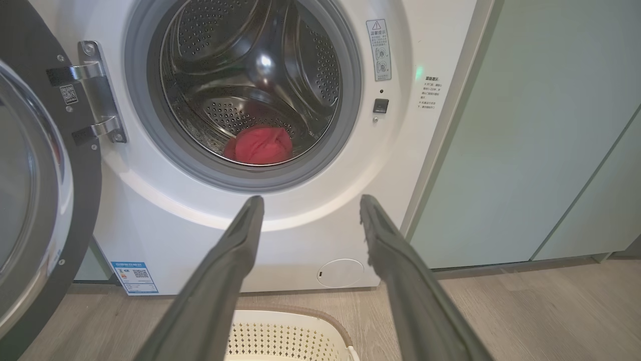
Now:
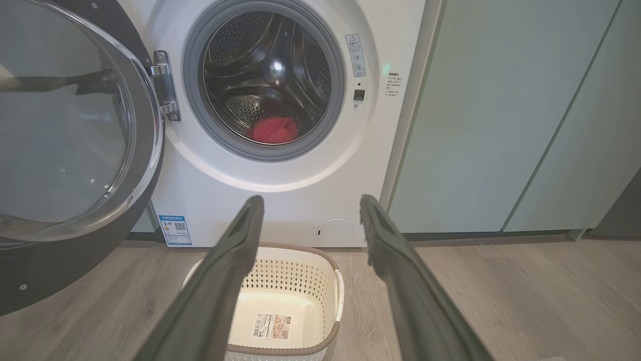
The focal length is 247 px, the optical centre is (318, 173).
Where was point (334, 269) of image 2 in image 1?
[348, 346]
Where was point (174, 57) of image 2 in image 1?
[109, 51]
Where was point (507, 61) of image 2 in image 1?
[572, 64]
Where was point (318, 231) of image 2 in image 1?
[320, 273]
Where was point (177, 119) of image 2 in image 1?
[122, 140]
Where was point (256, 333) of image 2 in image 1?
out of view
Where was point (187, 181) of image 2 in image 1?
[143, 221]
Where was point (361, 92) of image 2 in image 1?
[384, 102]
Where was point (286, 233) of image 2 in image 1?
[279, 276]
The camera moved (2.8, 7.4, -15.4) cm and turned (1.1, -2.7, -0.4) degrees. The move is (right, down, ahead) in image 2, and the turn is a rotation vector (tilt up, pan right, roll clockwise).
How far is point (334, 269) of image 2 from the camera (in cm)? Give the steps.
Match in image 1: (348, 346)
Lens distortion: small
Corrected for the turn = (348, 346) rotated by (-1.1, 2.7, 0.4) degrees = (359, 355)
Shift in y = 355 - 269 = 86 px
Pixels from centre = 355 - 173 = 182 px
Depth = (focal length * move down - pixels from centre * move ahead) / shift = (247 * 7.4 - 182 * (-15.4)) / 86 = (1827.8 - (-2802.8)) / 86 = 4630.6 / 86 = 53.8 cm
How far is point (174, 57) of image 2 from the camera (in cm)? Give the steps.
Match in image 1: (109, 51)
Lens distortion: too large to triangulate
Depth ~ 47.7 cm
